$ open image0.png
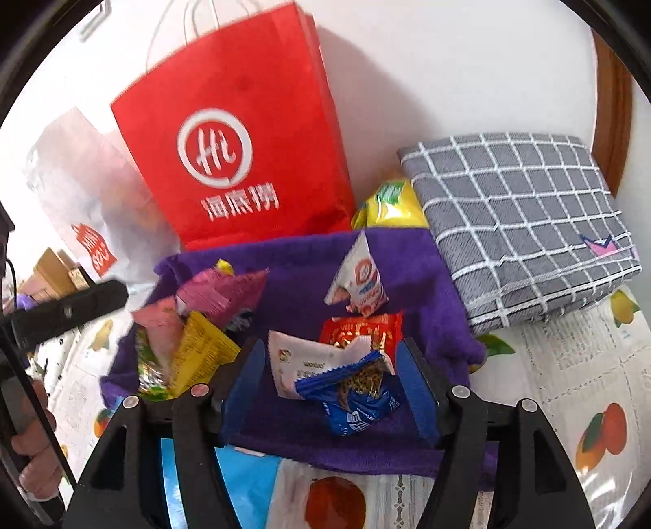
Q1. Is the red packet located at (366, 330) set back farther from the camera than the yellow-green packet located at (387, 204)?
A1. Nope

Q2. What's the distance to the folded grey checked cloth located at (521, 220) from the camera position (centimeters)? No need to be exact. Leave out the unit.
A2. 20

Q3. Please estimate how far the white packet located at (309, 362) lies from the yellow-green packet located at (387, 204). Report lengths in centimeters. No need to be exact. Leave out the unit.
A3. 18

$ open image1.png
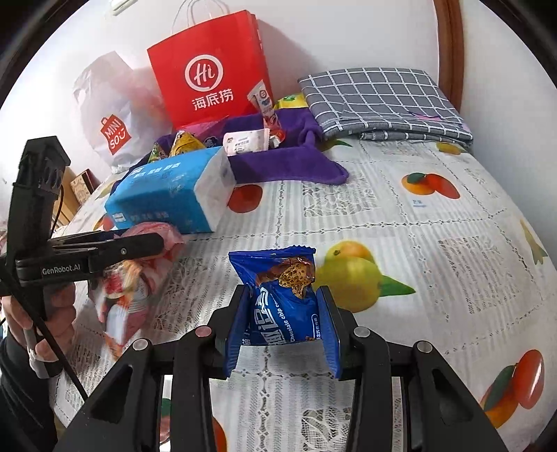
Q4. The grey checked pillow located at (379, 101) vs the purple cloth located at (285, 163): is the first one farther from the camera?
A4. Yep

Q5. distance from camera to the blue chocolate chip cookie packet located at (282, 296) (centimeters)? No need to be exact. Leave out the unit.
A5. 11

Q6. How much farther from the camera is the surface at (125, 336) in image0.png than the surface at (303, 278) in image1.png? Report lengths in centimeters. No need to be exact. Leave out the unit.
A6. 9

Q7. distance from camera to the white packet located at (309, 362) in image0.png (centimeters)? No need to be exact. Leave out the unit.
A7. 16

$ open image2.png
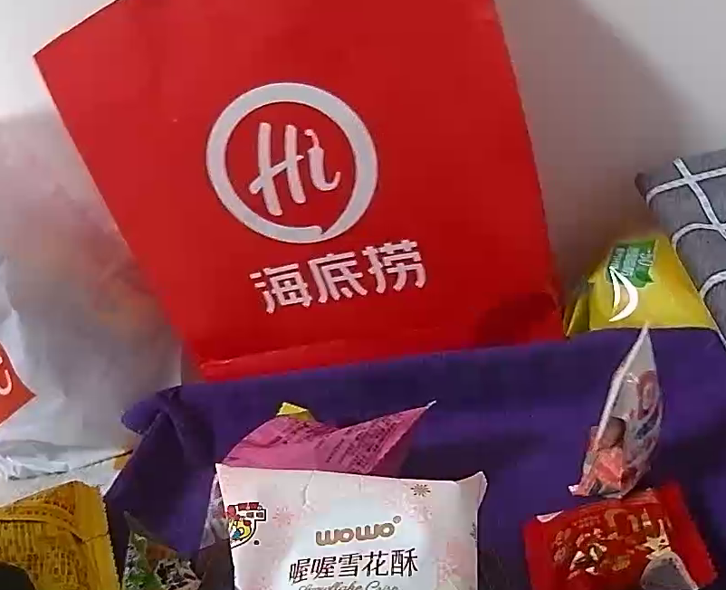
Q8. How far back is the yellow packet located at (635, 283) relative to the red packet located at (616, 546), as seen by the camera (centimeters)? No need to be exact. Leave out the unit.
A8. 11

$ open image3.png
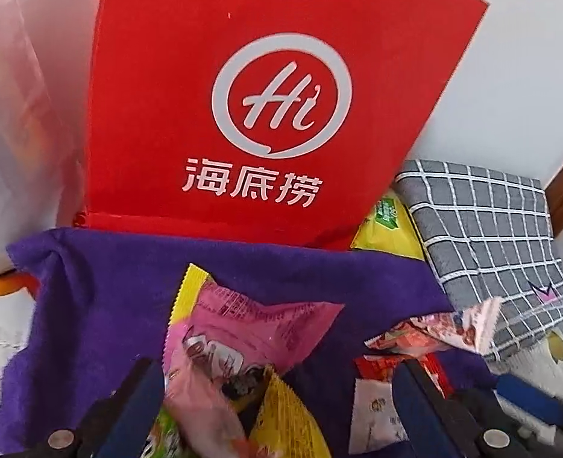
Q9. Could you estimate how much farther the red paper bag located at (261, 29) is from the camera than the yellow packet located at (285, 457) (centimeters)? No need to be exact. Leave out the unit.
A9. 3

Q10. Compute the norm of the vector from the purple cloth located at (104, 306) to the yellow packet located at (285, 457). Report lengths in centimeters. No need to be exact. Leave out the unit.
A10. 16

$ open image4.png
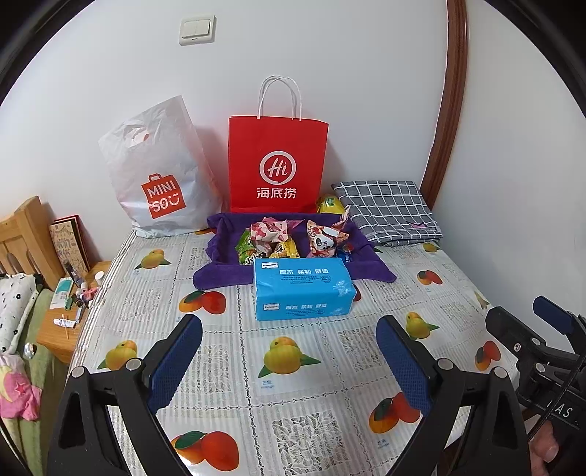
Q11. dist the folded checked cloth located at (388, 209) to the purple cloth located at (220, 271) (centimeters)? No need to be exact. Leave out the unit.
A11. 52

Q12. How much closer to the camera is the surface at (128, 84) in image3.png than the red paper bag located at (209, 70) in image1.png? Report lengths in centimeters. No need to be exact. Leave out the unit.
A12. 13

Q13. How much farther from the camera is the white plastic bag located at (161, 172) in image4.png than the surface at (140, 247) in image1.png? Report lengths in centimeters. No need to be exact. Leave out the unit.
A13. 26

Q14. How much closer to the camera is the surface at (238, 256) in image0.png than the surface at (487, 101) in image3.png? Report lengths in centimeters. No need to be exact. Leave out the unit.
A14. 10

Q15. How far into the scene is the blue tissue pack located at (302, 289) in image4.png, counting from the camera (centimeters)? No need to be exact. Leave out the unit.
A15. 32

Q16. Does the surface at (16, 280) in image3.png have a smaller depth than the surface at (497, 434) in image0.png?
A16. Nope

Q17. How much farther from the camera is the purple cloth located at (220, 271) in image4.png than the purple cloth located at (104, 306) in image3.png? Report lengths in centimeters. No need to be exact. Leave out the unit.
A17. 14

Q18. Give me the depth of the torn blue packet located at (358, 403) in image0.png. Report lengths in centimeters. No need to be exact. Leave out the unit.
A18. 14

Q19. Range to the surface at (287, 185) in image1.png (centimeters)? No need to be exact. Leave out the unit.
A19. 24

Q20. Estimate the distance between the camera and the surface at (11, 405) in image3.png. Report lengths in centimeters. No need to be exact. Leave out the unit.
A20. 14

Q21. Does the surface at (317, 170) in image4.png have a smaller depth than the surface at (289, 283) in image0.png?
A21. Nope

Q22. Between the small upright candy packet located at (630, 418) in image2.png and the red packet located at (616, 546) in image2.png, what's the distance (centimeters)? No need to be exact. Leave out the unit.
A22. 7

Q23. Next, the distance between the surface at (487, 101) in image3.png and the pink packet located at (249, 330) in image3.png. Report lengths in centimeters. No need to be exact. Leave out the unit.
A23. 39

